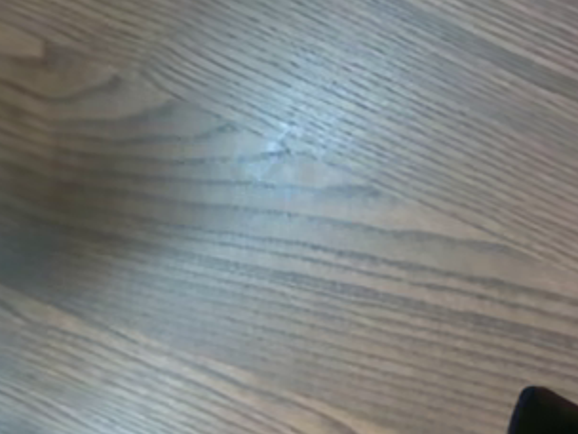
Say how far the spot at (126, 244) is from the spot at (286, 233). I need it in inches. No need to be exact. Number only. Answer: 3
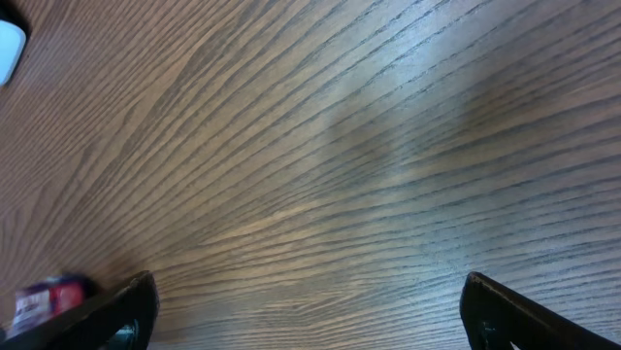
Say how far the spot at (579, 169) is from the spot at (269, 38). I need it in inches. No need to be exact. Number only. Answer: 7
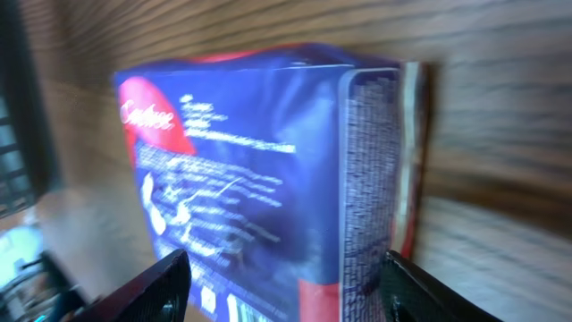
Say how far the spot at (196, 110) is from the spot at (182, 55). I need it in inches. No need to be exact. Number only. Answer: 4
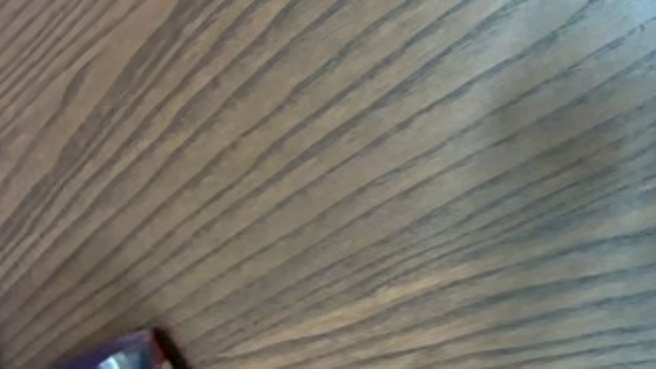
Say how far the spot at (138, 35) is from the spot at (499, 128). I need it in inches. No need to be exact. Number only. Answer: 5
